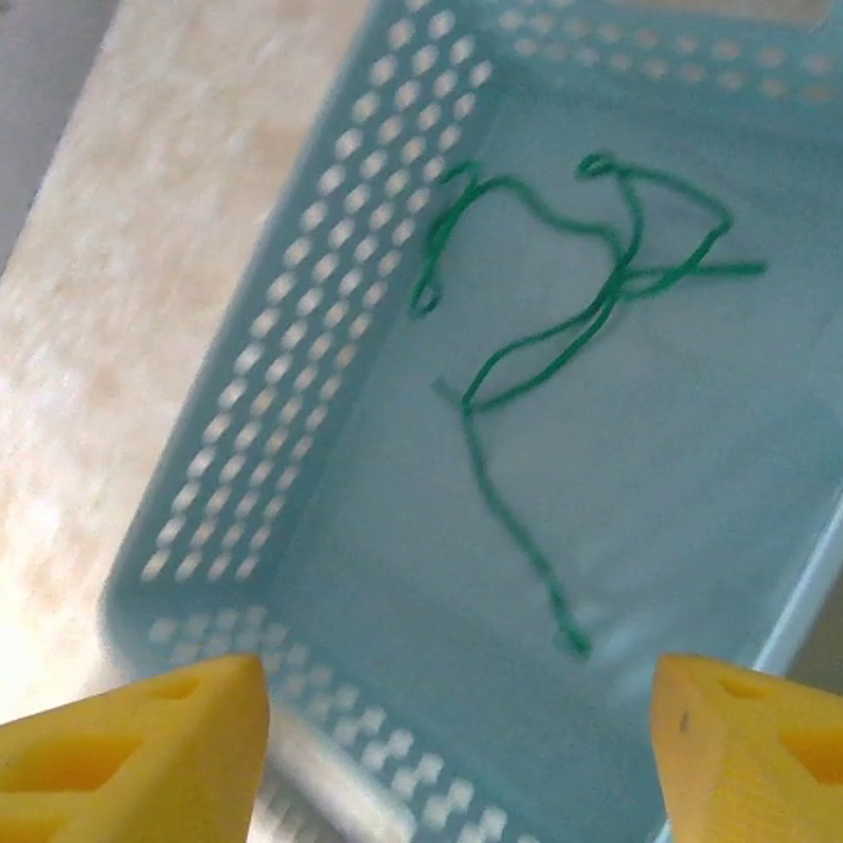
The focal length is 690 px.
The separation between the fingertips and the blue basket at <694, 473> measures 17 cm.
